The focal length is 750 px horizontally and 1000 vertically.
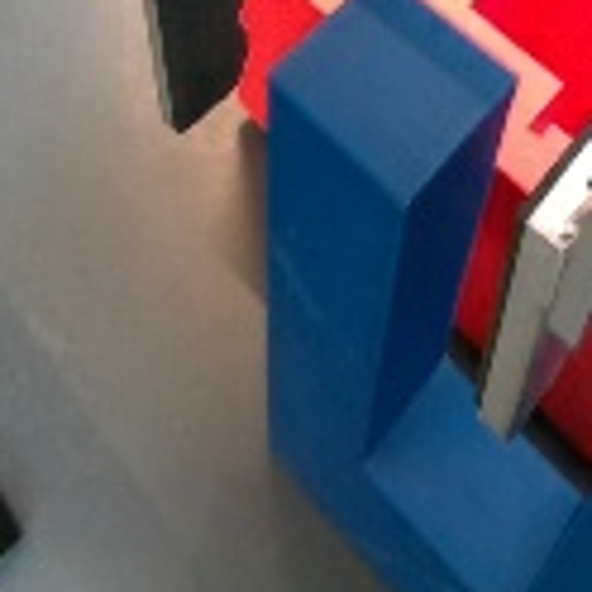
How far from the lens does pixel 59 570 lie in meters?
0.187

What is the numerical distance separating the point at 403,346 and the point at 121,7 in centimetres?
18.3

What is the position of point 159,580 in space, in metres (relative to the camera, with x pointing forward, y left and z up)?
(0.186, 0.035, -0.054)

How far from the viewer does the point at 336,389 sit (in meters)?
0.157

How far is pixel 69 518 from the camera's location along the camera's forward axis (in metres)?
0.193

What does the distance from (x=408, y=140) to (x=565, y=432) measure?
10.7 cm

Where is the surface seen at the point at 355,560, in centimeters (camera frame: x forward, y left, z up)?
(18.9, -1.6, -5.2)

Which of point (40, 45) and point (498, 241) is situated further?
point (40, 45)

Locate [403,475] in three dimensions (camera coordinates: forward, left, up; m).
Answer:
(0.163, -0.024, -0.030)

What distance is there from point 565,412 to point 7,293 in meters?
0.163

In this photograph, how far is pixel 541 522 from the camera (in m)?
0.158

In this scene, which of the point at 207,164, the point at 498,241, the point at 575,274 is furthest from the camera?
the point at 207,164

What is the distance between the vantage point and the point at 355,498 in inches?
6.87

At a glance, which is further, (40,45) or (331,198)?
(40,45)

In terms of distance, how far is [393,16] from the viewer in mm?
137

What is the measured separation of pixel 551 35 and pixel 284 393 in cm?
12.2

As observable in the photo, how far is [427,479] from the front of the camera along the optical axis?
0.163m

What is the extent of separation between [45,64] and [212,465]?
13.4cm

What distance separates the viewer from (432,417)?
6.68 inches

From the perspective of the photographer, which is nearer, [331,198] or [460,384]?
[331,198]

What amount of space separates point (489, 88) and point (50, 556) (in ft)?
0.447

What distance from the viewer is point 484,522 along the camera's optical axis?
158 millimetres

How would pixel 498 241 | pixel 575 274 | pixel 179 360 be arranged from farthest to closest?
1. pixel 179 360
2. pixel 498 241
3. pixel 575 274
